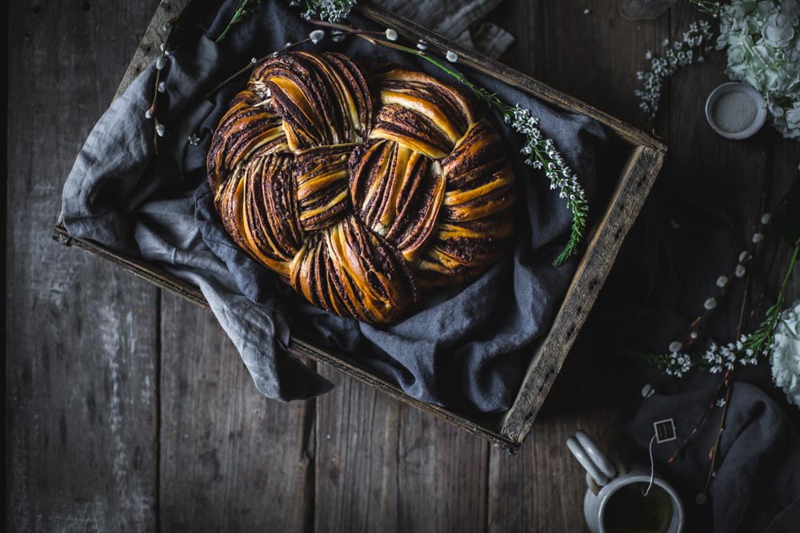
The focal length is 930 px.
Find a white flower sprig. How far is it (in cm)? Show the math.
Pixel: (511, 116)
Edges: (312, 20), (588, 209)
Size in the image = √((588 − 312)² + (209 − 20)²) = 335 px
Real size ≈ 27.1 cm
Depth = focal length × real size ÷ size in the image = 930 × 27.1 ÷ 335 = 75.2 cm
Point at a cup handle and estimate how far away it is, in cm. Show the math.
Pixel: (591, 458)
Edges: (574, 436), (610, 480)
Size in the image = √((610 − 574)² + (480 − 436)²) = 57 px
Real size ≈ 5.0 cm
Depth = focal length × real size ÷ size in the image = 930 × 5.0 ÷ 57 = 81.6 cm
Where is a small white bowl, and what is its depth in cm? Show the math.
Pixel: (743, 91)
Edges: (708, 96), (765, 121)
Size in the image = √((765 − 708)² + (121 − 96)²) = 62 px
Real size ≈ 5.7 cm
Depth = focal length × real size ÷ size in the image = 930 × 5.7 ÷ 62 = 85.5 cm
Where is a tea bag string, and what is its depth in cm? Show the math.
Pixel: (651, 468)
Edges: (646, 495), (654, 435)
Size in the image = √((654 − 646)² + (495 − 435)²) = 61 px
Real size ≈ 5.4 cm
Depth = focal length × real size ÷ size in the image = 930 × 5.4 ÷ 61 = 82.3 cm
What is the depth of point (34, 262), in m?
0.909
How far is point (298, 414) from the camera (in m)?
0.905
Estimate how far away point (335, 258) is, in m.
0.749
